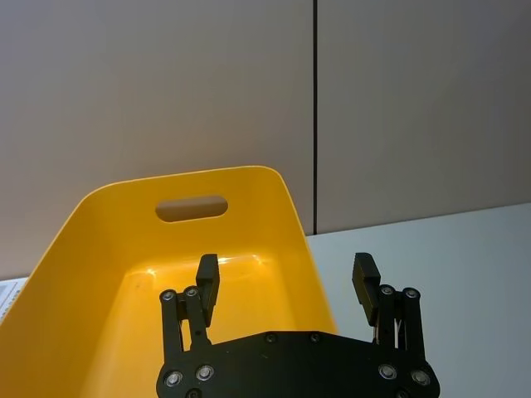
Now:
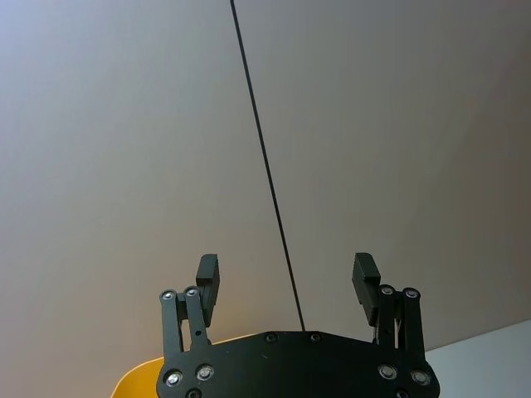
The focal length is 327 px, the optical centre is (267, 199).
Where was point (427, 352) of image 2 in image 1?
[444, 216]
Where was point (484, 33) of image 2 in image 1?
out of view
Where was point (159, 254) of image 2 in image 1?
[134, 32]
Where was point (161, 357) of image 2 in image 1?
[137, 179]
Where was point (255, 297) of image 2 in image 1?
[264, 119]
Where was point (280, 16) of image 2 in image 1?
out of view
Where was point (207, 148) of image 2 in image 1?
out of view
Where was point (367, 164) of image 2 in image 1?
out of view
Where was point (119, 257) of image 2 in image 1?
[73, 26]
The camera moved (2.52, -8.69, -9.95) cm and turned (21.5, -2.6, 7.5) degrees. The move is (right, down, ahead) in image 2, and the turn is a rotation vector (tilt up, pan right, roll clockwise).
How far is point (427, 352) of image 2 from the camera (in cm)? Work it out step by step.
Match in image 1: (444, 216)
Lens distortion: small
Without the rotation = (444, 216) rotated by (-21.5, 2.6, -7.5) degrees = (489, 321)
Parallax in x = 489 - 427 = 62 px
Pixels from centre = 489 - 267 = 222 px
Depth = (focal length * move right - pixels from centre * move ahead) / parallax = (327 * 2.52 - 222 * (-9.95)) / 62 = (824.04 - (-2208.9)) / 62 = 3032.94 / 62 = 48.9 cm
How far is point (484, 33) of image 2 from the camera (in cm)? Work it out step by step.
Match in image 1: out of view, so can't triangulate
Depth by eye ~ 41.0 cm
